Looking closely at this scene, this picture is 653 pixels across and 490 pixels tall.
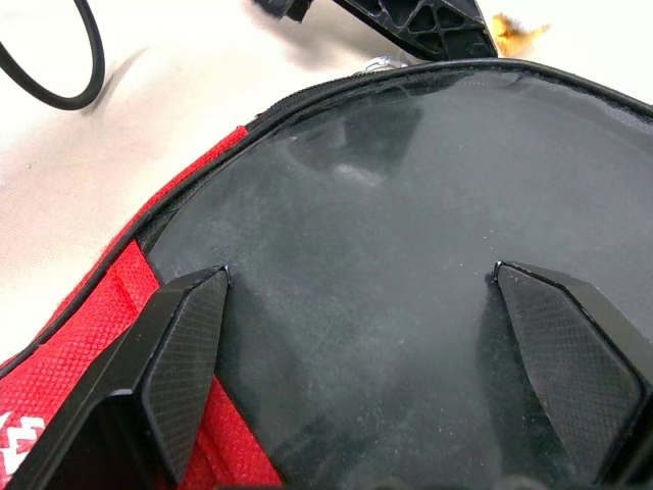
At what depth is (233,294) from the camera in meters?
0.102

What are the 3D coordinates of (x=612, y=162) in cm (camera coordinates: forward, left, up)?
(12.3, -8.9, 2.5)

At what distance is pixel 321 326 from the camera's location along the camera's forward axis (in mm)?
99

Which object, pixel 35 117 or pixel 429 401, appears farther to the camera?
pixel 35 117

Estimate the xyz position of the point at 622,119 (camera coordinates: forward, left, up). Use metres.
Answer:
(0.130, -0.098, 0.041)

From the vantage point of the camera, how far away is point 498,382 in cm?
9.2

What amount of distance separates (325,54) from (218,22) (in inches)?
2.11

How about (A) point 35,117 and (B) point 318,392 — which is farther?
(A) point 35,117

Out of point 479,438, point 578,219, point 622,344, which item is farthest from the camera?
point 578,219

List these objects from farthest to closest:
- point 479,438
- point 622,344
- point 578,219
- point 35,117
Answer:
point 35,117 → point 578,219 → point 479,438 → point 622,344

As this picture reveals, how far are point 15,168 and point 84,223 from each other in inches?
1.62

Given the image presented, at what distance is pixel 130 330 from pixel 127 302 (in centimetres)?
3.6

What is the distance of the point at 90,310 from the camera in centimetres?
9.8

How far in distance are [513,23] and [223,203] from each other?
0.150m

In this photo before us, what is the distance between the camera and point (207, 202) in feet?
0.367

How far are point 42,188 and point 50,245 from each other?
0.086ft

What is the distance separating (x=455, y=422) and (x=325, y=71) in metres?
0.138

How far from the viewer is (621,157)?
12.4 cm

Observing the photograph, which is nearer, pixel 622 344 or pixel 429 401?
pixel 622 344

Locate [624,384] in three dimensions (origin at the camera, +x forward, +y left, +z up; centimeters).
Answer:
(6.0, -4.6, -2.1)

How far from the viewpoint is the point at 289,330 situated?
0.098 metres

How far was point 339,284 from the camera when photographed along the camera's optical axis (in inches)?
4.10

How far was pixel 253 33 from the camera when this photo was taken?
178 mm
